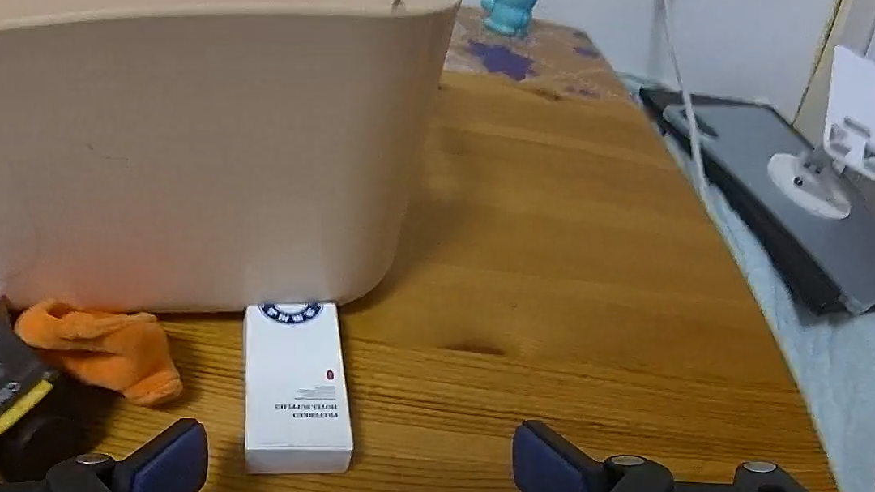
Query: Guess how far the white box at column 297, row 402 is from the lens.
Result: About 17.9cm.
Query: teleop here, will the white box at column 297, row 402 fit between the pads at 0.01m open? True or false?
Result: False.
